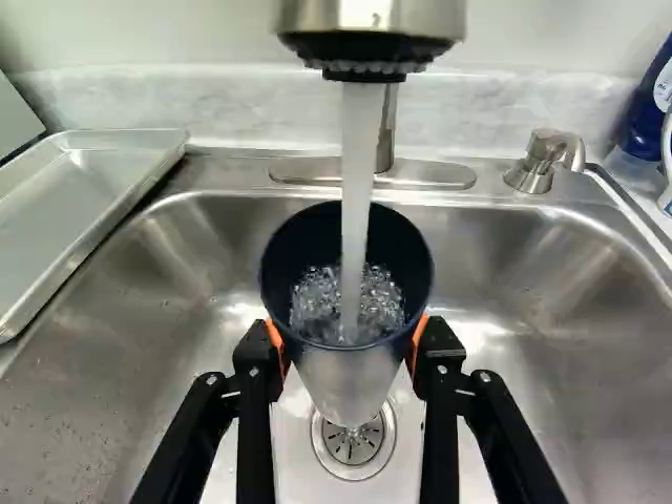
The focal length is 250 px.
The Euclidean distance from the shallow silver metal tray at x=109, y=184 to the spot at x=79, y=126 measures 17.7cm.
The extra depth of the shallow silver metal tray at x=109, y=184 over the spot at x=464, y=413 is 19.9cm.
Looking at the spot at x=489, y=130 and the spot at x=525, y=458, the camera sits closer to the spot at x=525, y=458.
Given the spot at x=79, y=126 and the spot at x=554, y=365, the farther one from the lens is the spot at x=79, y=126.
The Euclidean distance from the stainless steel sink at x=547, y=278 to the spot at x=554, y=365 measures 11.2cm.
Between the spot at x=489, y=130 and the spot at x=525, y=458, the distance is 38.0cm.
The distance from the camera to the spot at x=150, y=175 is 28.6cm.
Along the camera's viewing axis, the stainless steel sink at x=547, y=278 is 31.4cm out.
